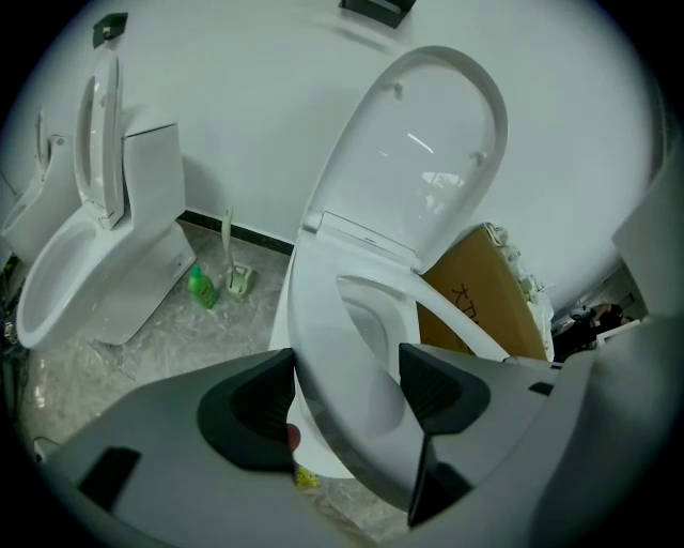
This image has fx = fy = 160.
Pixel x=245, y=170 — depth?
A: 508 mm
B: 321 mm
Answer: A
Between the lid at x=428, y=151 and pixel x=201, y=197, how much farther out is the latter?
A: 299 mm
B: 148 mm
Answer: A
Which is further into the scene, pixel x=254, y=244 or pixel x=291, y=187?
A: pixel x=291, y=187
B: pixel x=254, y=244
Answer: B
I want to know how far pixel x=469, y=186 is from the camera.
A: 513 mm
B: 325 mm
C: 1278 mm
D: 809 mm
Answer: B
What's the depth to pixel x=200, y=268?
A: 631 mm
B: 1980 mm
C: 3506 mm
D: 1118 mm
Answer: A
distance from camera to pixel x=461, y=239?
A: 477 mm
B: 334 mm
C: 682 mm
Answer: C
